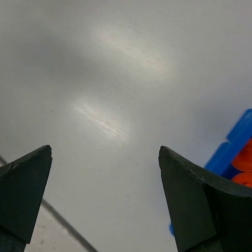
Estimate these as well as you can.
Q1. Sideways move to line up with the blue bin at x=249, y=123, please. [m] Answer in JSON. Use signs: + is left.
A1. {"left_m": -0.157}

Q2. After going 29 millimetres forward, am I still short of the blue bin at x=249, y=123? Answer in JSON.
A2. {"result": true}

